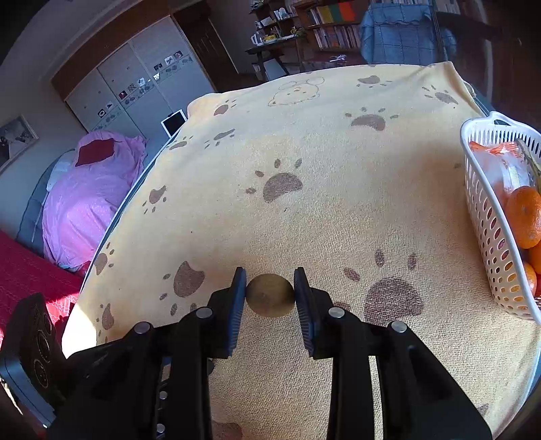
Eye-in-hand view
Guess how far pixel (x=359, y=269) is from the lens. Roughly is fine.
0.14 metres
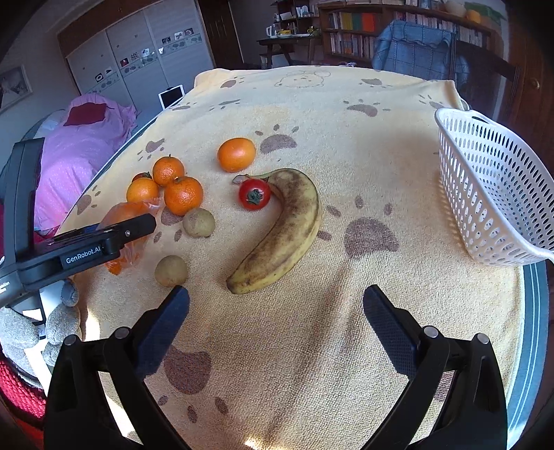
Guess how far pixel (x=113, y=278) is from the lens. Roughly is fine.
0.17 metres
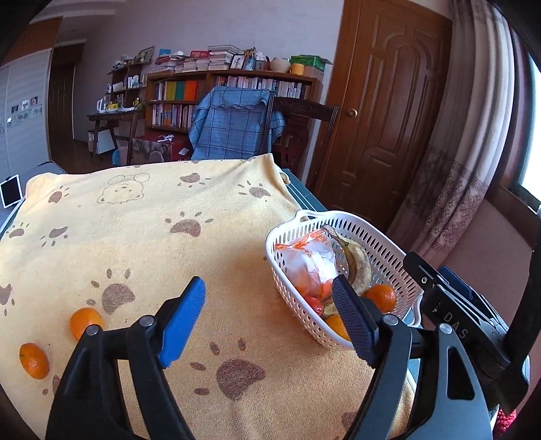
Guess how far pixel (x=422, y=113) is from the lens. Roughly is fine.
1.01 metres
